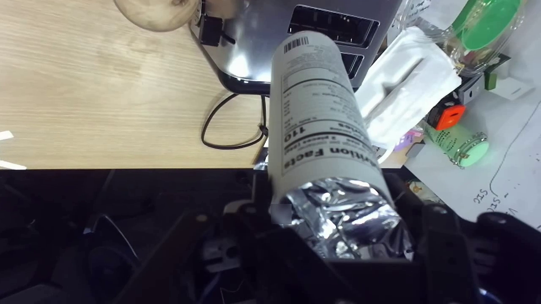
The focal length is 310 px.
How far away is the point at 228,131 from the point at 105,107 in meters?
0.240

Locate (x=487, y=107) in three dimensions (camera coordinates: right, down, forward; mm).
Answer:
(565, -120, 808)

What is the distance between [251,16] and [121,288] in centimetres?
135.9

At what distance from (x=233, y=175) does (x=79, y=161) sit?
1279 mm

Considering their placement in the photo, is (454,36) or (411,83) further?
(454,36)

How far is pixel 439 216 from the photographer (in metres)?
0.119

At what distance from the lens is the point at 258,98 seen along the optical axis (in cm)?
64.3

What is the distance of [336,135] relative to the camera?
0.155 m

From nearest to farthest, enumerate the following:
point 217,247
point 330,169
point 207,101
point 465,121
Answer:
point 217,247
point 330,169
point 207,101
point 465,121

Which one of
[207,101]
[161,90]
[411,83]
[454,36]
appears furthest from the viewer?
[454,36]

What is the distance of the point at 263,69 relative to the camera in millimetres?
389

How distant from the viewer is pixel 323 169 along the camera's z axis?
14.0cm

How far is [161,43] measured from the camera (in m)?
0.491

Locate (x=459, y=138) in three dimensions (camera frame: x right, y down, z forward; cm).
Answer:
(50.8, -4.1, 83.5)

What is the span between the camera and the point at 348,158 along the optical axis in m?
0.144

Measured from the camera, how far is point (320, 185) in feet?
0.452

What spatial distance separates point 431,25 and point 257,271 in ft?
2.628

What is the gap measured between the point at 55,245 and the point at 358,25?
1.273 metres

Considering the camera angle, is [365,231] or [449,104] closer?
[365,231]

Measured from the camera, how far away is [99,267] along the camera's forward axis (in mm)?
1205

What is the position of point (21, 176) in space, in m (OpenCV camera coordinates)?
(-1.025, 0.096, 1.279)

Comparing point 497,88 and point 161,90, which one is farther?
point 497,88

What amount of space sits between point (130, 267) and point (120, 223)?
44.9 cm
